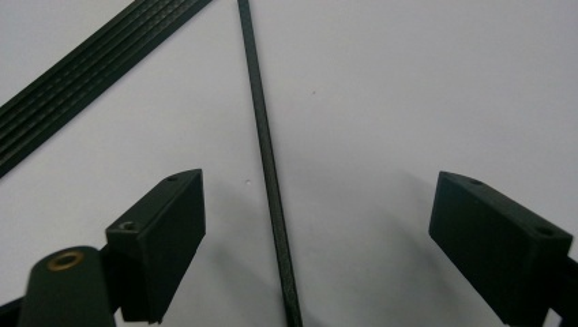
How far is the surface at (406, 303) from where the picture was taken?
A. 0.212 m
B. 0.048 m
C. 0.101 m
C.
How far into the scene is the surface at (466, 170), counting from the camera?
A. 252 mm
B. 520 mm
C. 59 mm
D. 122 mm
D.
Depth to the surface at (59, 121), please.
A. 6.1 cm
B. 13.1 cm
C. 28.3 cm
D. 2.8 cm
B.
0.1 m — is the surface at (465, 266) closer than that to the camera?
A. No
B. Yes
B.
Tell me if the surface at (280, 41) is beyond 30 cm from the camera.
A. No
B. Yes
A.
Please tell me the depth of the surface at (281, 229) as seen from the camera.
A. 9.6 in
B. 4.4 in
B.
